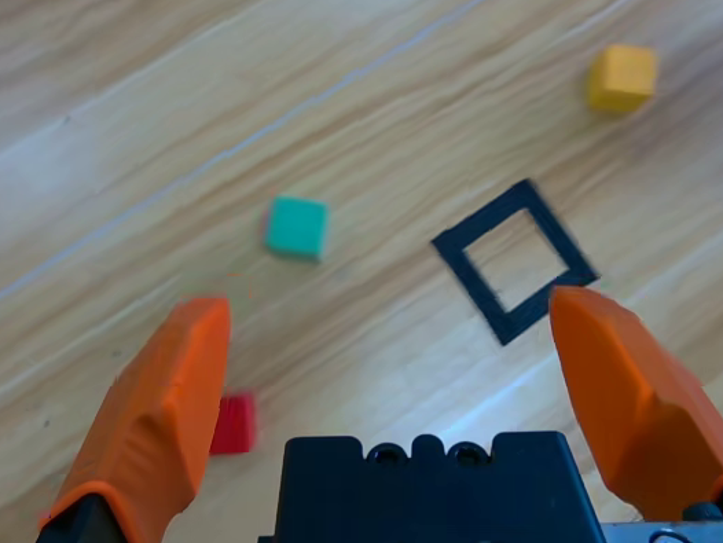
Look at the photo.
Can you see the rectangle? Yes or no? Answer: Yes.
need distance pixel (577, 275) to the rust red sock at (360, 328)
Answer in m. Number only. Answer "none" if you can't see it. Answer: none
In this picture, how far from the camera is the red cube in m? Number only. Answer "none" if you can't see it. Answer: 0.382
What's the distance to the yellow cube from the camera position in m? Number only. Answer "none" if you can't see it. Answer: 0.429
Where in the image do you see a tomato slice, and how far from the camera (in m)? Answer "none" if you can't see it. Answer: none
